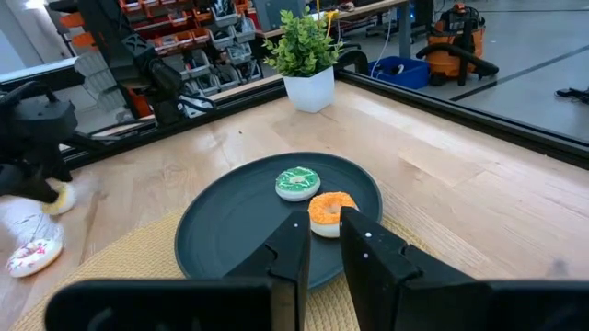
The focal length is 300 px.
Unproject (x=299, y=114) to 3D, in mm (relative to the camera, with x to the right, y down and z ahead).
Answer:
(7, -95, 537)

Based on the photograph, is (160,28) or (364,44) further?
(364,44)

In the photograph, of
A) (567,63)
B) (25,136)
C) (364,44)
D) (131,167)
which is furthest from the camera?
(364,44)

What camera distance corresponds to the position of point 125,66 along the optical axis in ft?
1.619

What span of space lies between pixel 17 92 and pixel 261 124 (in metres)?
0.327

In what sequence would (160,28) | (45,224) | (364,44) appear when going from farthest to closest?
(364,44) → (160,28) → (45,224)

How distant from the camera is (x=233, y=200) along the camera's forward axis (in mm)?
335

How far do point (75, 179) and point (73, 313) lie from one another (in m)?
0.553

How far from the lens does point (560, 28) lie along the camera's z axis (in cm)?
326.7

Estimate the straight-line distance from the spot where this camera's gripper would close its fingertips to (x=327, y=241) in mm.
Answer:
159

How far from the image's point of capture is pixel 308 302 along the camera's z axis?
0.221 m

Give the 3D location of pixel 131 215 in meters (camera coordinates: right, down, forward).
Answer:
(-0.202, 0.060, 0.364)

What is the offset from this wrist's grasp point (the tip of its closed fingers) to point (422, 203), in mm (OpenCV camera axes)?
(114, 17, 181)

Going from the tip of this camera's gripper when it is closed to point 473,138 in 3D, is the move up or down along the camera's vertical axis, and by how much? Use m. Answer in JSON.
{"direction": "up", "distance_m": 0.054}

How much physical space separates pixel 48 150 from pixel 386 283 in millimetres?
487

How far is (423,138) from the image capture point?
392mm

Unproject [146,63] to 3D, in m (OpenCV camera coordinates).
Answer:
(-0.255, -0.177, 0.507)

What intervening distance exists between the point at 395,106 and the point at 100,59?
2.446 m

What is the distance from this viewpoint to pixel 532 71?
2426 mm

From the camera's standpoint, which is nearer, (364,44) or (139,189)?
(139,189)

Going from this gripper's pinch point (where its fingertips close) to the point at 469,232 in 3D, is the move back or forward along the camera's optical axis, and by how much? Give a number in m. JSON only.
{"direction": "forward", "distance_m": 0.142}

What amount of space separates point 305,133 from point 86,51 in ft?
8.140

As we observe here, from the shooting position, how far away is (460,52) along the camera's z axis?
2314mm

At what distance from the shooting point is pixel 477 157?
334 mm

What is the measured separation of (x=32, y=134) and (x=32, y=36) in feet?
14.447

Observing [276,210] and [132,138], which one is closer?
[276,210]

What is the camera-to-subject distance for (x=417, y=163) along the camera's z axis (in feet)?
1.141
